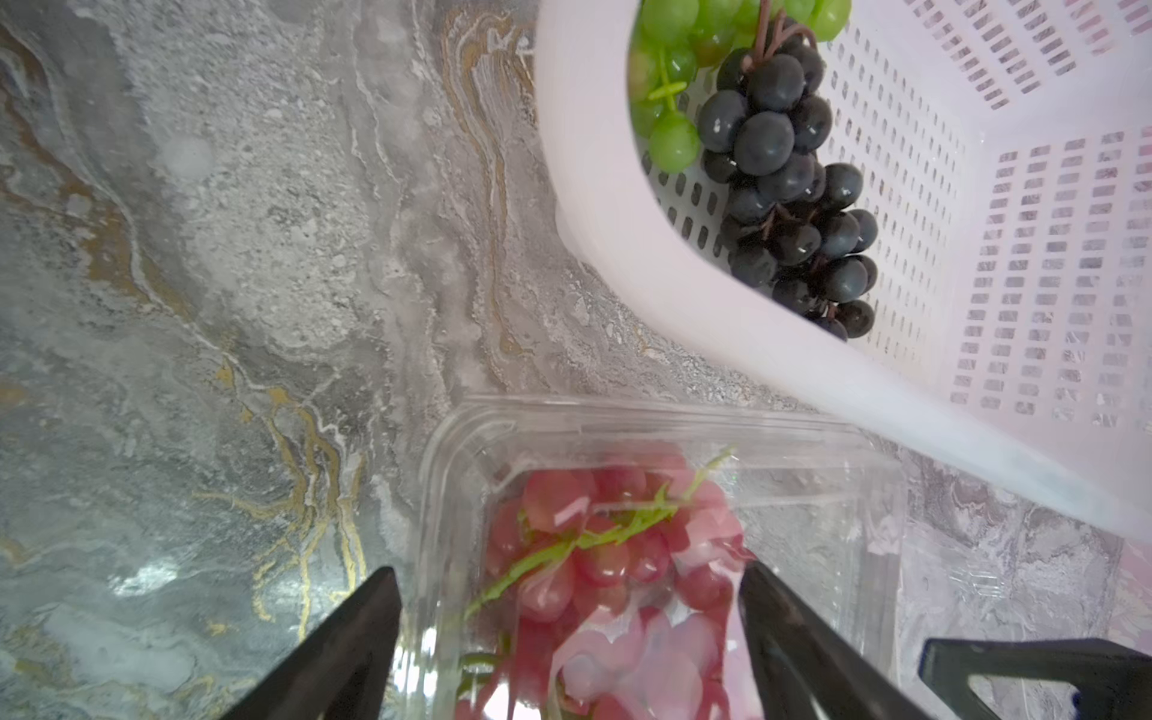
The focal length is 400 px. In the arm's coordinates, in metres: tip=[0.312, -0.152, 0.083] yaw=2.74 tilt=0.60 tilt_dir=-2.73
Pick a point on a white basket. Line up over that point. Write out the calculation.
White basket: at (990, 101)
Spot straight below the gripper: (495, 483)
Error right in the image ≈ 0.307 m
Error up in the image ≈ 0.188 m
Image right, in the arm's axes = (cos(yaw), sin(yaw)) = (cos(2.74), sin(2.74)) = (-0.920, 0.391)
Image up, in the arm's axes = (-sin(yaw), cos(yaw)) = (-0.391, -0.920)
Move = error right × image right + error up × image up = 0.307 × (-0.920, 0.391) + 0.188 × (-0.391, -0.920) = (-0.356, -0.053) m
Goal = tip + move = (0.312, -0.152) + (-0.356, -0.053) = (-0.044, -0.205) m
Length of the move = √((-0.356)² + (-0.053)²) = 0.360 m
Lined up before moving (within 0.02 m)? 0.360 ≥ 0.02, so no
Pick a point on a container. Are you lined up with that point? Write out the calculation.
Container: at (813, 491)
Spot straight below the gripper: (495, 483)
Error right in the image ≈ 0.186 m
Error up in the image ≈ -0.032 m
Image right, in the arm's axes = (cos(yaw), sin(yaw)) = (cos(2.74), sin(2.74)) = (-0.920, 0.391)
Image up, in the arm's axes = (-sin(yaw), cos(yaw)) = (-0.391, -0.920)
Move = error right × image right + error up × image up = 0.186 × (-0.920, 0.391) + (-0.032) × (-0.391, -0.920) = (-0.159, 0.102) m
Goal = tip + move = (0.312, -0.152) + (-0.159, 0.102) = (0.153, -0.050) m
Length of the move = √((-0.159)² + 0.102²) = 0.189 m
Lined up (within 0.02 m)? 0.189 ≥ 0.02, so no
